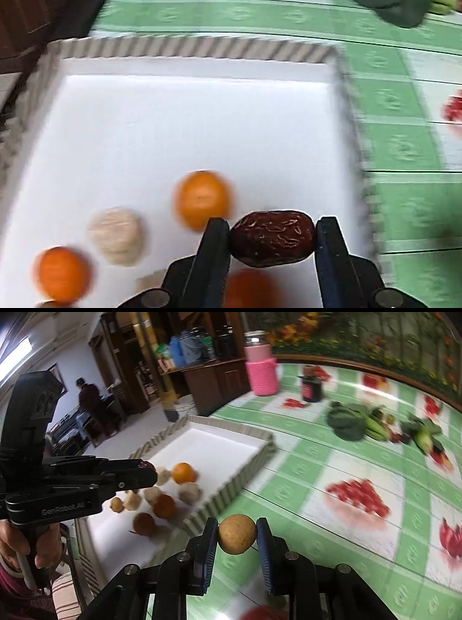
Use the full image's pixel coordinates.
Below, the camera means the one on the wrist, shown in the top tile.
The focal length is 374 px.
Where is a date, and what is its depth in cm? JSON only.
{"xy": [272, 247], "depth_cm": 11.2}
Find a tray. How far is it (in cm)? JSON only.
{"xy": [193, 111], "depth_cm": 26.3}
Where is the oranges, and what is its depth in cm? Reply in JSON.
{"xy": [202, 199], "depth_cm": 19.1}
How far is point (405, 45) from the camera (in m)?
0.343
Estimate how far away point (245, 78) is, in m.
0.283
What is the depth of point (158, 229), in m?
0.205
